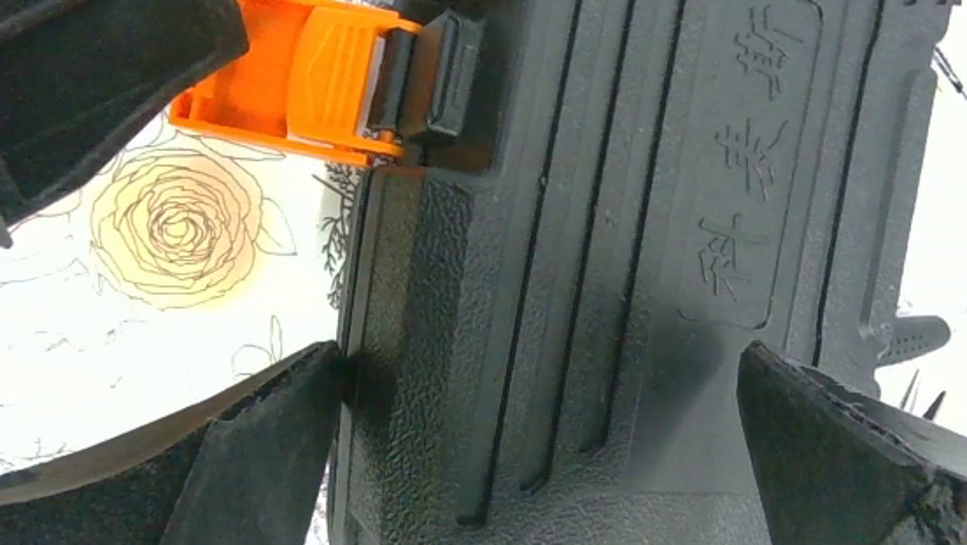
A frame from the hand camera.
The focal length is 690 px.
Using clock directions with 12 straight ahead, is the orange latch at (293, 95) nearer 3 o'clock or 9 o'clock for someone in front of the camera facing it?
=> 3 o'clock
Which side of the gripper, from the camera's view, would a correct description put the orange latch on, right or left?
=> left
